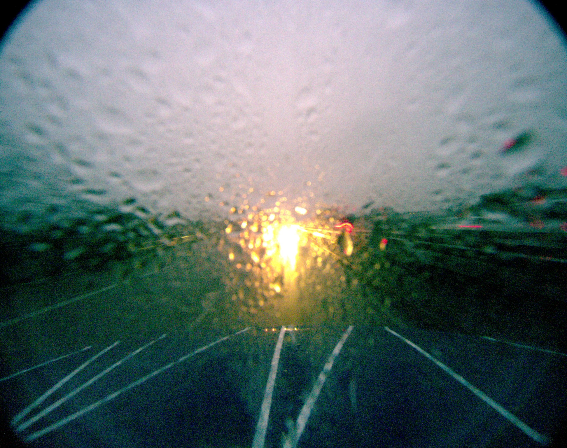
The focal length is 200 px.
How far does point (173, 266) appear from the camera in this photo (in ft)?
28.2

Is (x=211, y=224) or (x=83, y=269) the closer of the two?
(x=83, y=269)

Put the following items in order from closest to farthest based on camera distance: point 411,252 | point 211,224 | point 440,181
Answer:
point 440,181 → point 411,252 → point 211,224

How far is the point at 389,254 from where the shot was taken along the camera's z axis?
319 inches

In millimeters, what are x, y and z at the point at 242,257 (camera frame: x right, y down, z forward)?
(-2212, 1643, 10388)

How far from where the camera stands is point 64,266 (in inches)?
309

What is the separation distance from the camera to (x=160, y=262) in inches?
387

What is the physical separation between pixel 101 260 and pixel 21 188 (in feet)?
21.6

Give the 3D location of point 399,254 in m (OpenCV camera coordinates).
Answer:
(4.28, 1.06, 7.41)

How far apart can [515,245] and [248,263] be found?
308 inches

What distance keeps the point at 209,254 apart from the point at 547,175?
4469 centimetres

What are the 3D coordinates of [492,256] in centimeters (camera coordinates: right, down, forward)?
(462, 66, 442)

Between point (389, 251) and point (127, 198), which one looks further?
point (127, 198)

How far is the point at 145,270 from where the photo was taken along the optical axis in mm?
8158

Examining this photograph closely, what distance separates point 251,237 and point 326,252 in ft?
59.7

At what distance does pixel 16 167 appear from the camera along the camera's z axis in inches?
558

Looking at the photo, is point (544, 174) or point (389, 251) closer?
point (389, 251)

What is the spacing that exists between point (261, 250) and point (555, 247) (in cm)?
1175

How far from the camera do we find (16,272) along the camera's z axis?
6.47 m

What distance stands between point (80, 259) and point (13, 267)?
82.5 inches

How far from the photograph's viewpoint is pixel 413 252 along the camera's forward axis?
14.7 feet

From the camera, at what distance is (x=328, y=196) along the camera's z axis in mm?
2958

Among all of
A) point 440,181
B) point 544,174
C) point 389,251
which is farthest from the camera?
point 544,174
